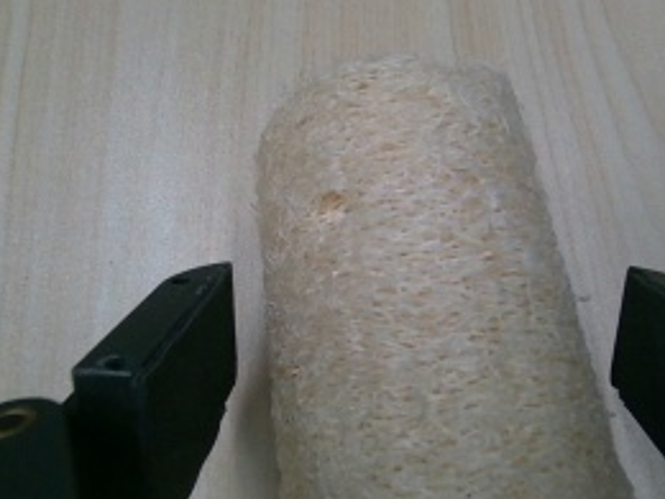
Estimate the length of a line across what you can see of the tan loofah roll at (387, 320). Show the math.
Physical size ≈ 4.3 cm
Opposite edges: (270, 331), (573, 305)
Size in the image = √((573 − 270)² + (331 − 305)²) = 304 px
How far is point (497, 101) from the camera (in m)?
0.08
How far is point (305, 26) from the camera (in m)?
0.14
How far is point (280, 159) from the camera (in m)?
0.09
